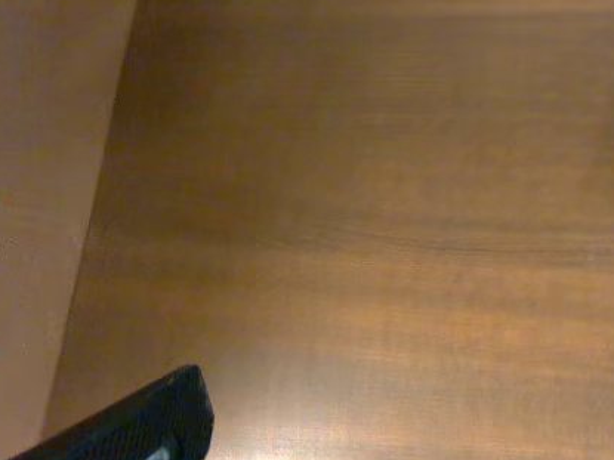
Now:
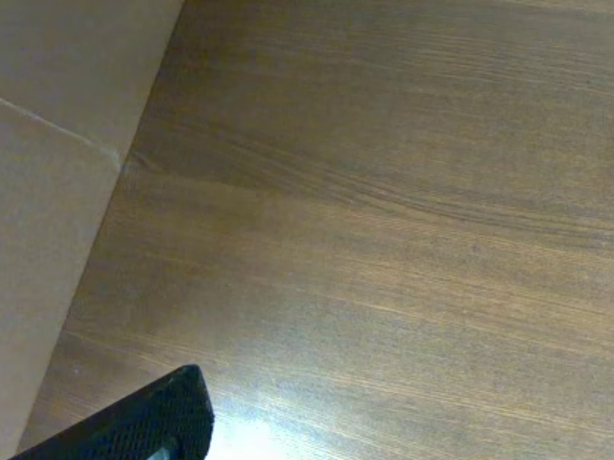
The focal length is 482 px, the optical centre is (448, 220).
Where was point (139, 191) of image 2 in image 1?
[106, 260]
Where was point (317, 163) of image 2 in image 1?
[284, 208]
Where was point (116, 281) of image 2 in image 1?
[94, 358]
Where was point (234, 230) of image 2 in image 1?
[208, 289]
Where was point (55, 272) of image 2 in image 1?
[28, 359]
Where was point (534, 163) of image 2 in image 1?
[509, 181]
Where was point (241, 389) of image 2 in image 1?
[237, 450]
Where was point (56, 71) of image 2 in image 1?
out of view
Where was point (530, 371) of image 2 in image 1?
[530, 402]
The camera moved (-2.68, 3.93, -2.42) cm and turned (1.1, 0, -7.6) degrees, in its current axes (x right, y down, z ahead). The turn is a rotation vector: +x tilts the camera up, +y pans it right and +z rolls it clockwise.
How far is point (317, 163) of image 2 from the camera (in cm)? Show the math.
Match in image 1: (284, 208)
Lens distortion: small
Without the rotation = (284, 208) rotated by (-1.1, 0, 7.6) degrees = (287, 196)
Disparity in y = 196 − 163 = 33 px
Pixels from centre = 196 − 220 = -24 px
Depth = (focal length × move down − pixels from centre × move ahead) / disparity = (482 × 3.93 − (-24) × (-2.42)) / 33 = (1894.26 − 58.08) / 33 = 1836.18 / 33 = 55.6 cm
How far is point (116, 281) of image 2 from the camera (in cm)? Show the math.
Match in image 1: (94, 358)
Lens distortion: small
Without the rotation = (94, 358) rotated by (-1.1, 0, 7.6) degrees = (76, 320)
Disparity in x = 76 − 116 = -40 px
Pixels from centre = 76 − 448 = -372 px
Depth = (focal length × move right − pixels from centre × move ahead) / disparity = (482 × (-2.68) − (-372) × (-2.42)) / (-40) = (-1291.76 − 900.24) / (-40) = -2192 / (-40) = 54.8 cm
